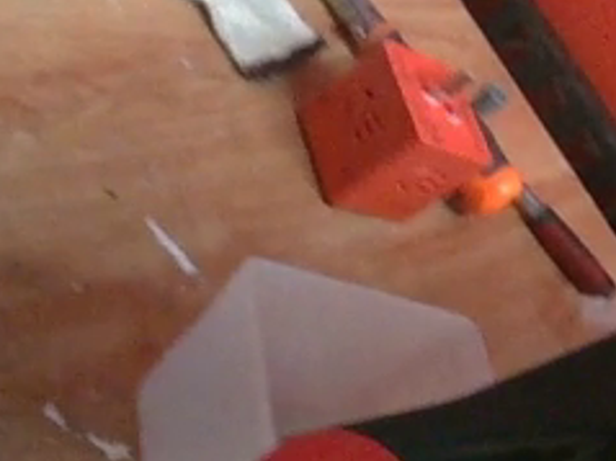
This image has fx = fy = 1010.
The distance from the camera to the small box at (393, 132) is 45.1 cm.
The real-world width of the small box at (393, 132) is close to 8.0 cm.
